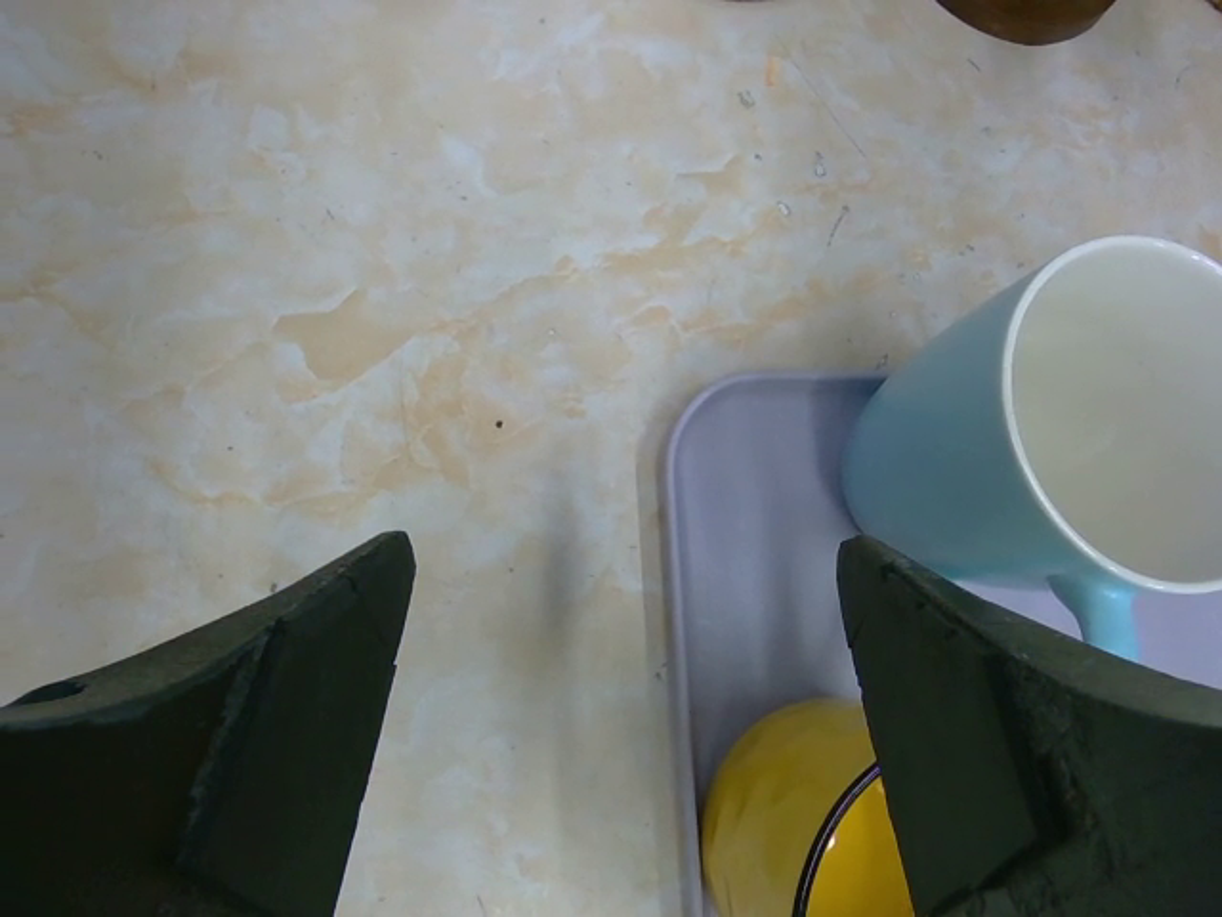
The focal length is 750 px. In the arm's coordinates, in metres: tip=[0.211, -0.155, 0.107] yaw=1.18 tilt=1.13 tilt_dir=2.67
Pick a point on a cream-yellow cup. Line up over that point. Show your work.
Cream-yellow cup: pixel (795, 830)
Going straight down, the gripper lands at: (576, 592)
Gap right in the image ≈ 0.042 m
Gap up in the image ≈ -0.056 m
Image right, in the arm's axes = (cos(yaw), sin(yaw)) = (cos(1.18), sin(1.18)) = (0.381, 0.925)
Image up, in the arm's axes = (-sin(yaw), cos(yaw)) = (-0.925, 0.381)
Move = gap right × image right + gap up × image up = 0.042 × (0.381, 0.925) + (-0.056) × (-0.925, 0.381) = (0.068, 0.018) m
New position = tip + move = (0.211, -0.155) + (0.068, 0.018) = (0.279, -0.137) m
Distance to move = √(0.068² + 0.018²) = 0.070 m
Lined up to begin with (within 0.02 m)? 0.070 ≥ 0.02, so no
